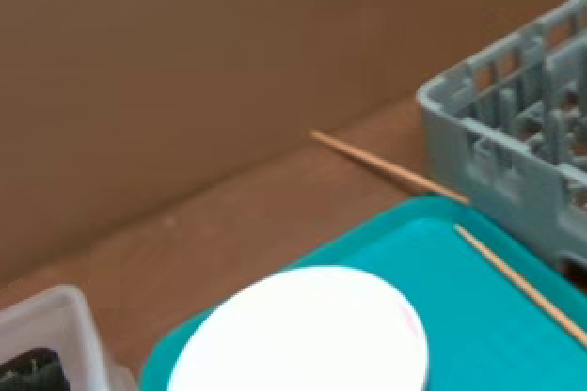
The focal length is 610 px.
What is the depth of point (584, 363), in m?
0.408
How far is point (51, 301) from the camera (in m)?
0.413
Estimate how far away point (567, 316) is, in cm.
43.7
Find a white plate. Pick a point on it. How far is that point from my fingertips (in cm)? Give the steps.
Where the fingertips would meet: at (357, 383), depth ~ 9.5 cm
White plate: at (300, 371), depth ~ 43.9 cm
Ahead = object depth - fingertip depth = 43.9 - 9.5 = 34.4 cm
Right of the fingertips ~ -4.5 cm
Down from the fingertips ~ 11.3 cm
Straight-line distance = sqrt(ahead**2 + right**2 + down**2) = sqrt(34.4**2 + (-4.5)**2 + 11.3**2) = 36.5 cm
